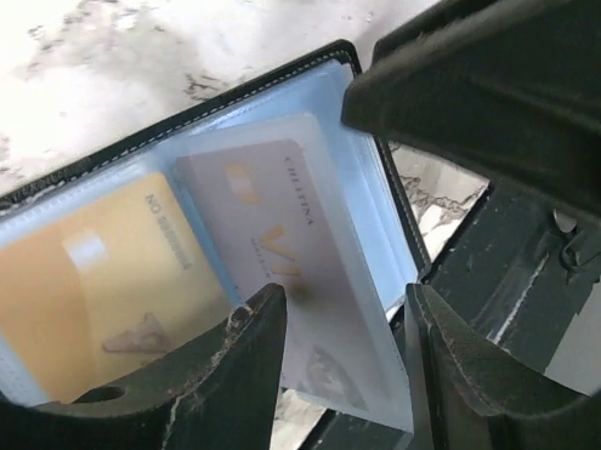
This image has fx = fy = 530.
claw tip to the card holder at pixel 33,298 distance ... 8.0cm
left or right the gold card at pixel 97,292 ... Left
